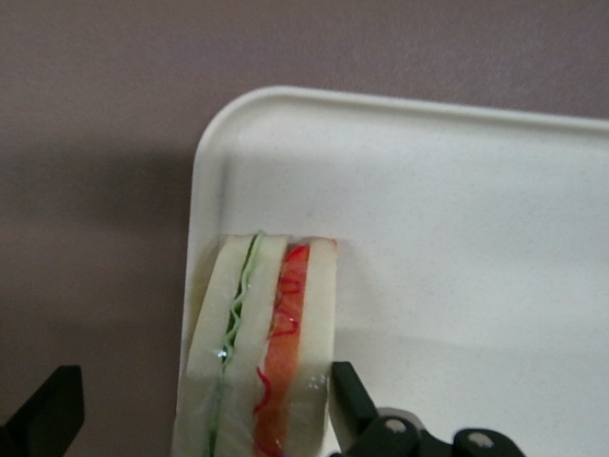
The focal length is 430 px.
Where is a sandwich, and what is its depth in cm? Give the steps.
Location: (256, 356)
Endpoints: (188, 357), (330, 371)
Size in the image = sqrt((330 - 188)^2 + (371 - 357)^2) = 143 px
Real size: about 4.9 cm
Depth = focal length * real size / size in the image = 430 * 4.9 / 143 = 14.7 cm
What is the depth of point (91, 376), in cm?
21.2
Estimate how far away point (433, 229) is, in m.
0.175
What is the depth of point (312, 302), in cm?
16.0
